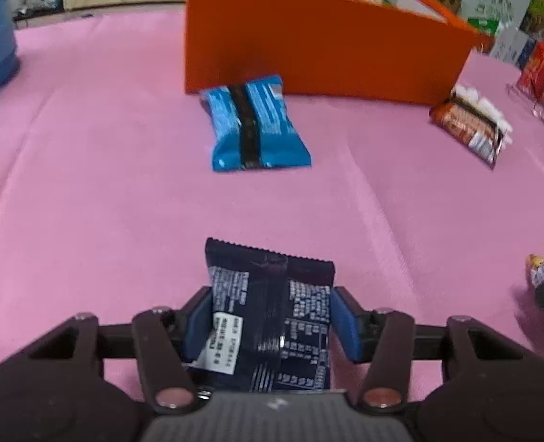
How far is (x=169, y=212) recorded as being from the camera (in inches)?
8.34

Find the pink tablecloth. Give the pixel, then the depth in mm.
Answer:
(79, 202), 206 mm

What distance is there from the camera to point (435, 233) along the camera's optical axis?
23.4 cm

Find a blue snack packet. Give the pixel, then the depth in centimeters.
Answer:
(253, 126), 24.4 centimeters

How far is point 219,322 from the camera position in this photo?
0.461 ft

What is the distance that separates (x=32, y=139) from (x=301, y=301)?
247 mm

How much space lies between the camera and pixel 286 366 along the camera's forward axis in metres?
0.13

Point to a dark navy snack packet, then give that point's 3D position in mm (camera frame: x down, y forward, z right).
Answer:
(269, 321), at (41, 142, -1)

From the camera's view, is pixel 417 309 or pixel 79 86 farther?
pixel 79 86

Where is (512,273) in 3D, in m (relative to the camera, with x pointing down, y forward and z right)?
(0.041, 0.221, 0.180)

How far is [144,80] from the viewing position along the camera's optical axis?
305 millimetres

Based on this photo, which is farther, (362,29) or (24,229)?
(362,29)

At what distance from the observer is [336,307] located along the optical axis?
0.14 m

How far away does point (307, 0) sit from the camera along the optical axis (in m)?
0.24

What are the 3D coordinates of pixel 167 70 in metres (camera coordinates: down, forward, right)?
(-0.150, 0.323, -0.106)

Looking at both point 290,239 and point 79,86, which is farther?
point 79,86

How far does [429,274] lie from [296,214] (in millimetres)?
95

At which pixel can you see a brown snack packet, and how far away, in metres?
[469,126], 0.307 metres

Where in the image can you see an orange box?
(317, 40)

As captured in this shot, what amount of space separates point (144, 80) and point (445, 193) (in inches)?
11.39

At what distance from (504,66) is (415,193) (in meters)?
0.56

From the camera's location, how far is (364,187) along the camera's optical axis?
0.25m
